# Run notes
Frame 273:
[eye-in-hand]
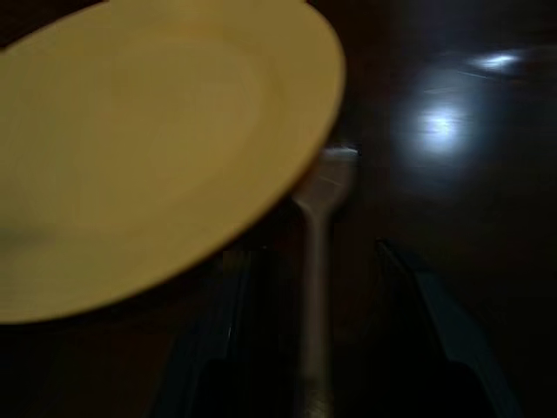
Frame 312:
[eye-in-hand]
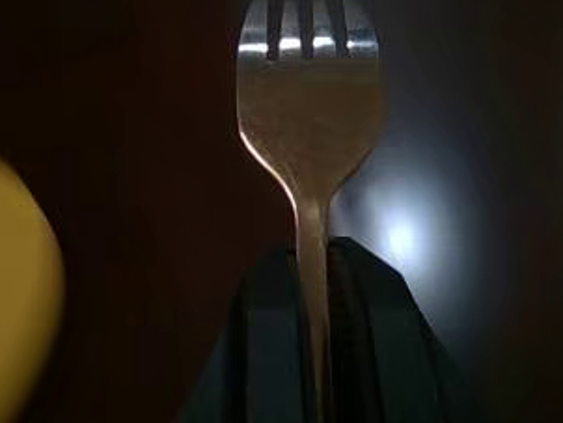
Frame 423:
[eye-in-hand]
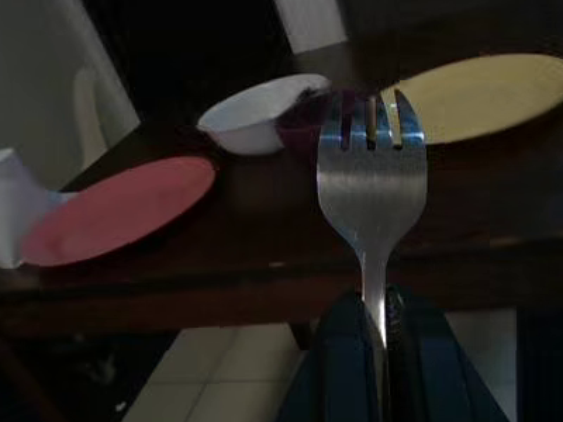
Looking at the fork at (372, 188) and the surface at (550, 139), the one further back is the surface at (550, 139).
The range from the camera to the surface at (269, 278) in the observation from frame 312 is 96mm.
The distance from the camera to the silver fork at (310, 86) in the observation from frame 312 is 132mm.
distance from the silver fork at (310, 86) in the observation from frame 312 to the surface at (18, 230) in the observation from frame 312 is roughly 151mm
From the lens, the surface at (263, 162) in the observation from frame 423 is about 625mm away.
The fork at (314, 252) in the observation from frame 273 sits 112mm from the camera.
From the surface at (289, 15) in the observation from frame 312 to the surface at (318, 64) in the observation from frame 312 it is 18mm.
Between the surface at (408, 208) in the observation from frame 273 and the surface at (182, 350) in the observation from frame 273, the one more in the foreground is the surface at (182, 350) in the observation from frame 273.
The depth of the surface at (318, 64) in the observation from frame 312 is 136mm.
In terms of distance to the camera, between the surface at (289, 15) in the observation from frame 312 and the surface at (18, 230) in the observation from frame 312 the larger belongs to the surface at (18, 230) in the observation from frame 312.
